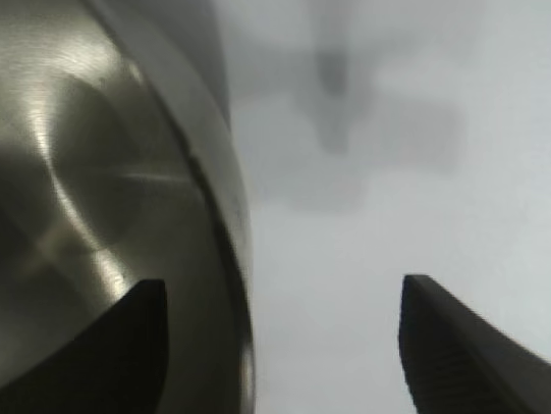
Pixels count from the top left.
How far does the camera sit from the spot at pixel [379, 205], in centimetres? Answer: Approx. 16.1 centimetres
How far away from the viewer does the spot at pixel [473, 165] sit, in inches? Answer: Approx. 5.9 inches
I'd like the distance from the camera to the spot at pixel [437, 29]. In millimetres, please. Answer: Approx. 138 millimetres
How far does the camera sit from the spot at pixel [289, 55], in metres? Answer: Approx. 0.150 metres
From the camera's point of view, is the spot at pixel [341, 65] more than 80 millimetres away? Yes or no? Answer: Yes
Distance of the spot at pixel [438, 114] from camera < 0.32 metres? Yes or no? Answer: Yes
